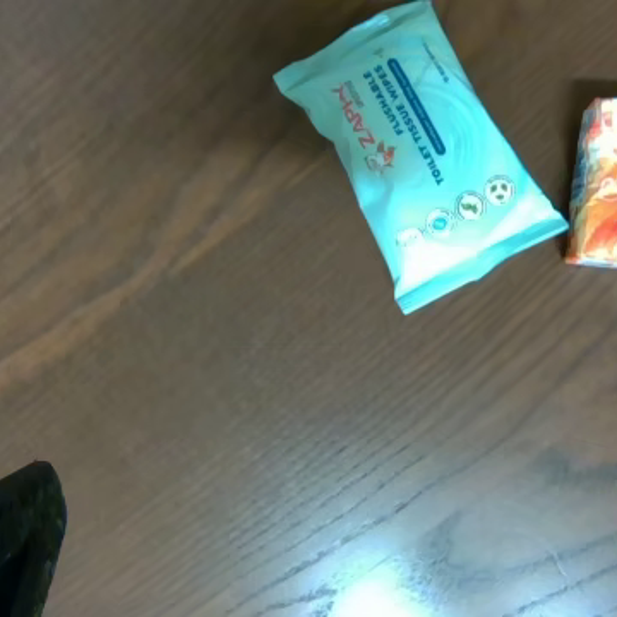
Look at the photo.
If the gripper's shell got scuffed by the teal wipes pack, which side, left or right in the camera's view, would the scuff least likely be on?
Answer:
left
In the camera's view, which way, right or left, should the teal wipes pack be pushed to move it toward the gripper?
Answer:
left
